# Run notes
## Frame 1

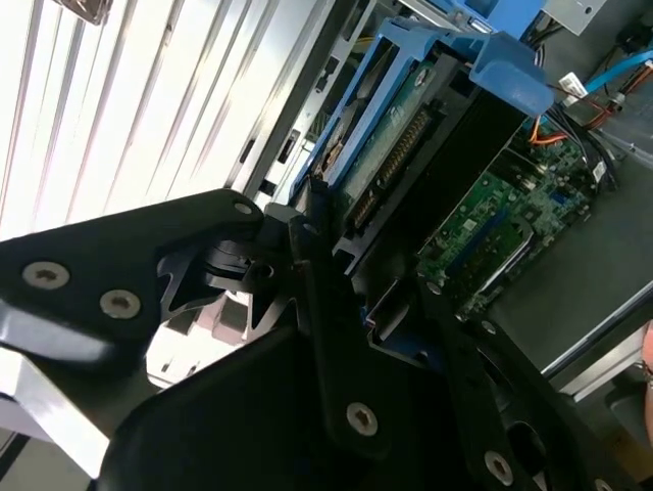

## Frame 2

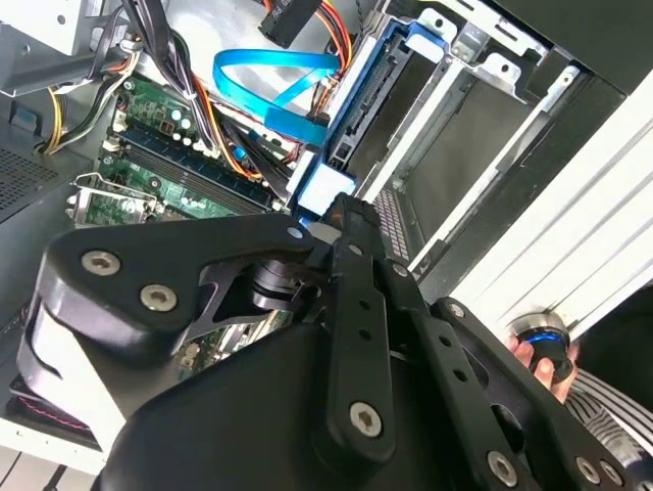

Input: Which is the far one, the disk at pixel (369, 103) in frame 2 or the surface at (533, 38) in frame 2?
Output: The disk at pixel (369, 103) in frame 2
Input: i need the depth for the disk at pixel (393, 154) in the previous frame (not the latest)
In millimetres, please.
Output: Roughly 121 mm
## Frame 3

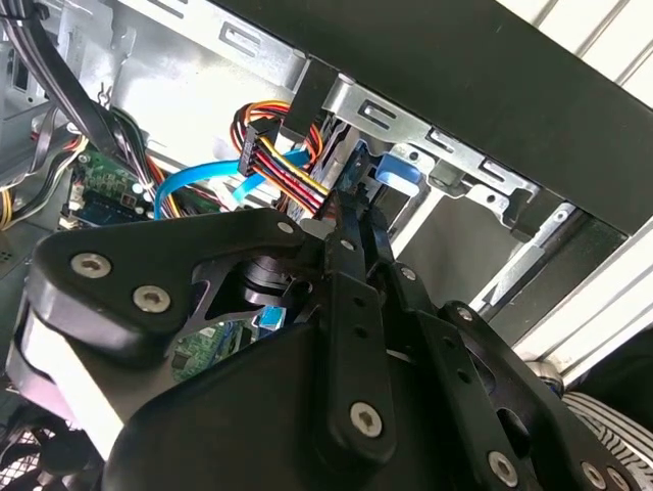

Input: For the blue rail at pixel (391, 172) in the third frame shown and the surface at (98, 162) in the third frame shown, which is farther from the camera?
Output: The surface at (98, 162) in the third frame shown
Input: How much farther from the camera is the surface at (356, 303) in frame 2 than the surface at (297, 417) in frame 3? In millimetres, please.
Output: 24 mm
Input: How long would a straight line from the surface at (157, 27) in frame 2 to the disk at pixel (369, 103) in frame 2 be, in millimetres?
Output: Roughly 122 mm
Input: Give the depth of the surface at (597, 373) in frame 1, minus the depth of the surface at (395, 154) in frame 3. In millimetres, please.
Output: 490 mm
